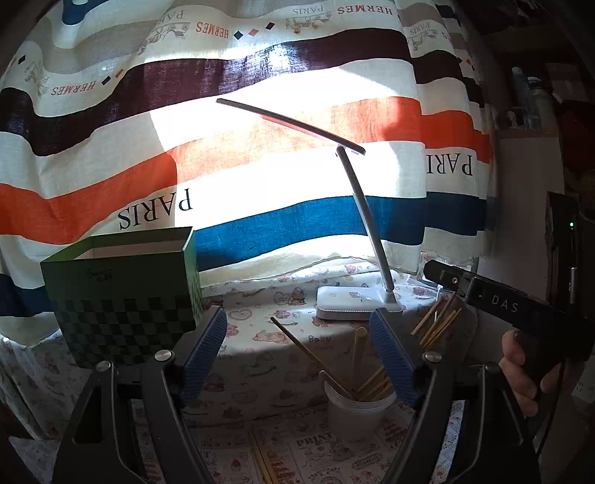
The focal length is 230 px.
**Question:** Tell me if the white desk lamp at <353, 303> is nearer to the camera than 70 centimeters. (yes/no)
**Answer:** yes

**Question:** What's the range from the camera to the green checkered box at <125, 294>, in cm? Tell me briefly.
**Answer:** The camera is 16.0 centimeters from the green checkered box at <125, 294>.

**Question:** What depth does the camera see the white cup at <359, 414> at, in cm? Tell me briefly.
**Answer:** The white cup at <359, 414> sits about 21.1 centimeters away.

